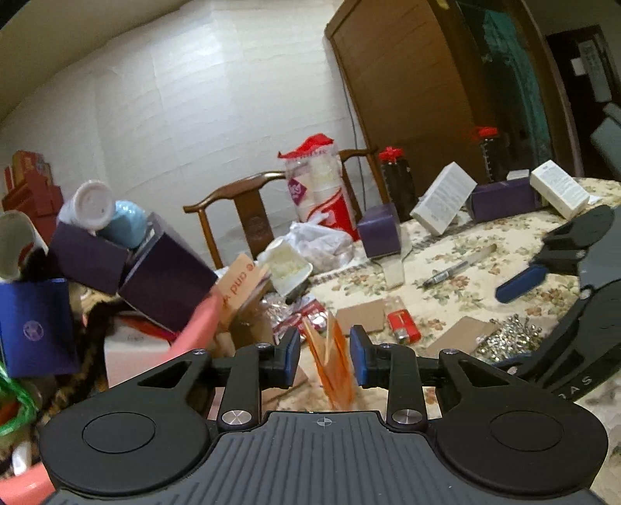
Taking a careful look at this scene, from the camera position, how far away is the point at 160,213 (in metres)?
1.336

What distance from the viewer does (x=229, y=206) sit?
141.2 cm

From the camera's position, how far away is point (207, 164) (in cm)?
133.3

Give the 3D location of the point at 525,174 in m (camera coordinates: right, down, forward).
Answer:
(0.527, -0.225, 0.595)

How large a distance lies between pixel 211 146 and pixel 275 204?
0.459 meters

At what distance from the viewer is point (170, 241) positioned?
0.182 meters

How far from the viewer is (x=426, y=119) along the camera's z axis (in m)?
1.069

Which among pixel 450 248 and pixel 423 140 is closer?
pixel 450 248

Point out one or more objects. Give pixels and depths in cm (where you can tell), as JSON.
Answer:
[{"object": "pink basin", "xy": [196, 324], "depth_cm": 17.2}, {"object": "orange-and-tan box", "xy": [330, 357]}]

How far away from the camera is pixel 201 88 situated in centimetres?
122.2

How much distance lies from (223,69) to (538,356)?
1.671m

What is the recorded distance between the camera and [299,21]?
132.8cm

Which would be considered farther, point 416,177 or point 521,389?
point 416,177

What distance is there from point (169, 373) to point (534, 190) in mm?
577

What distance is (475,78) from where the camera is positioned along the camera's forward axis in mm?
800

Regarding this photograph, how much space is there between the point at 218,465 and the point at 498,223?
1.752 feet

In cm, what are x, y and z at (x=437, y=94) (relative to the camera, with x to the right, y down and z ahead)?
(44.7, -64.6, 92.6)

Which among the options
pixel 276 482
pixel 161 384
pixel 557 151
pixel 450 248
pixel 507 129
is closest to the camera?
pixel 276 482
